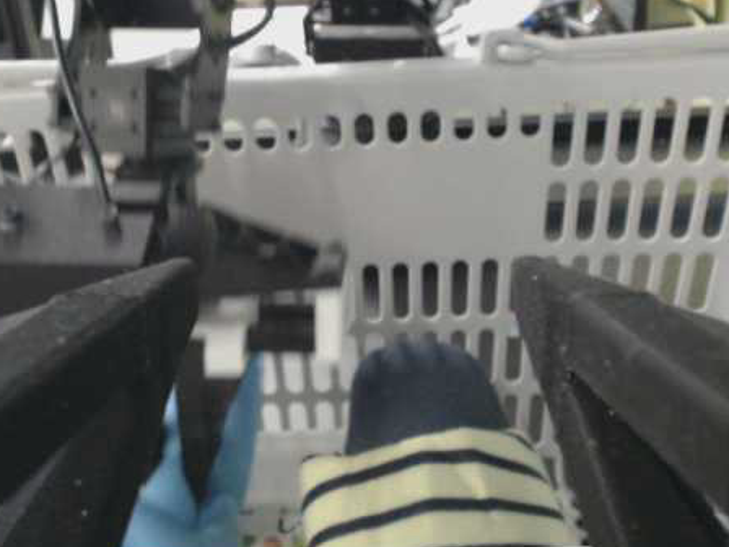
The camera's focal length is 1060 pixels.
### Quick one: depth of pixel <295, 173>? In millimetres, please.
494 millimetres

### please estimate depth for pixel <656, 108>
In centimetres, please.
47.7 centimetres

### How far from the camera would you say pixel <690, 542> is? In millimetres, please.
119 millimetres

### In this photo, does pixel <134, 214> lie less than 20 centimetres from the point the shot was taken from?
No

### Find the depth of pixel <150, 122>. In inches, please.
13.6 inches

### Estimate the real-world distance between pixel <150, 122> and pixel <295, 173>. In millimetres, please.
154 millimetres

